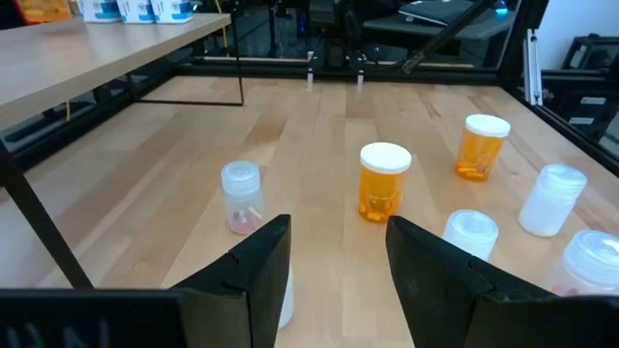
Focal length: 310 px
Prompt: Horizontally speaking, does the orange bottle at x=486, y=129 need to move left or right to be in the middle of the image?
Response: Left.

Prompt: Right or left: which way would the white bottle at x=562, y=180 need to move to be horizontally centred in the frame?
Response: Left.

